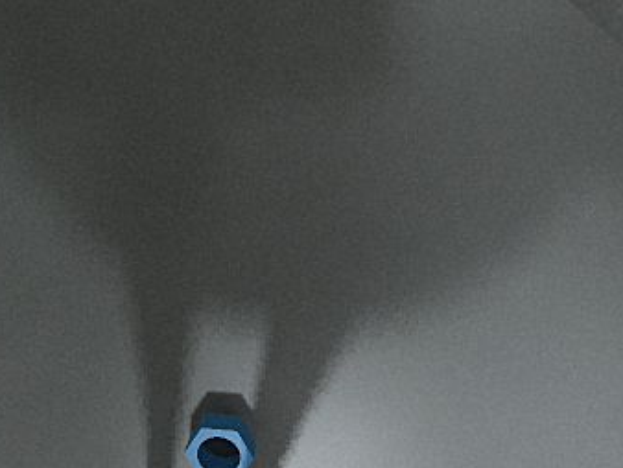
Please report the distance between the lens and the nut at 214,463. In millimeters, please. Just the number. 139
Tell me how far into the scene the surface at 540,308 sits, measured from the camera. In millimeters, please. Just the number. 130
depth from camera for the plate at 257,209
In millimeters, please. Just the number. 127
Tell me how far into the scene the surface at 26,386 sits, measured from the camera. In millimeters, please. Just the number. 139
Could you work out the distance between the nut at 214,463 and the plate at 257,209, in millimeters? Just the number. 43
